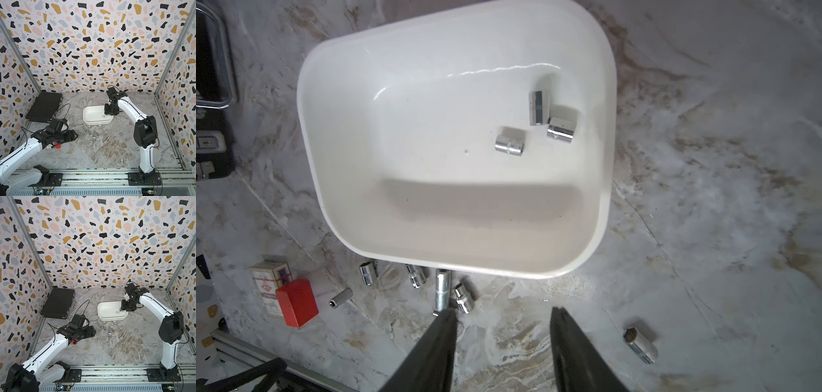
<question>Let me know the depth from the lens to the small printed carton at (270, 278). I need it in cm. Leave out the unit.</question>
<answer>34.2</answer>
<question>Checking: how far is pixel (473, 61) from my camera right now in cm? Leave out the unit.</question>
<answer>19.3</answer>
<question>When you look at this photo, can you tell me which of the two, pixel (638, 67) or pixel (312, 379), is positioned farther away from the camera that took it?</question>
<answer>pixel (312, 379)</answer>
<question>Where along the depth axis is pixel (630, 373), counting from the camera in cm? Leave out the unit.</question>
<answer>22.8</answer>
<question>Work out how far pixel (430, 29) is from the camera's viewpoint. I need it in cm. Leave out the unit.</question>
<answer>14.4</answer>
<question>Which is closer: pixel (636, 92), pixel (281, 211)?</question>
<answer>pixel (636, 92)</answer>
